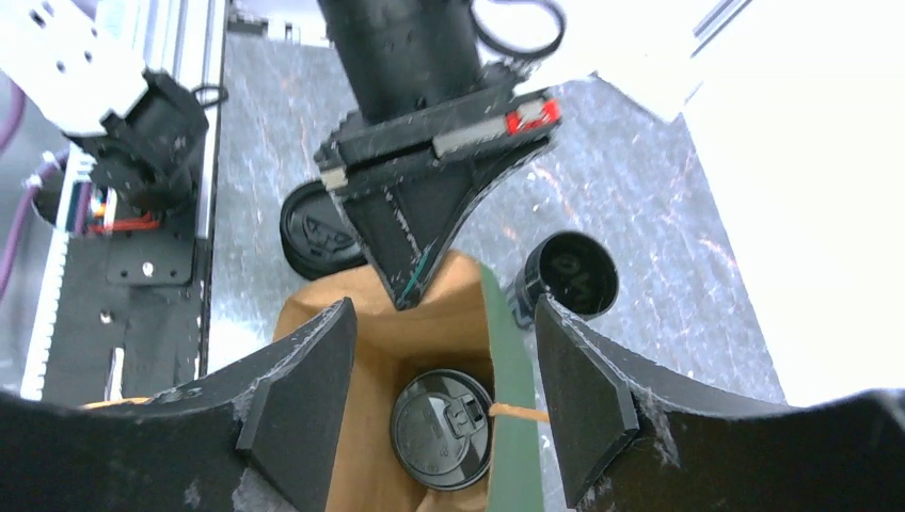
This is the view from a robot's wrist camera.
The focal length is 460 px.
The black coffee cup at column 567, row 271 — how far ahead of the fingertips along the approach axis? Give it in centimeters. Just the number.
22.5
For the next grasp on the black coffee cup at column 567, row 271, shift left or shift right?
right
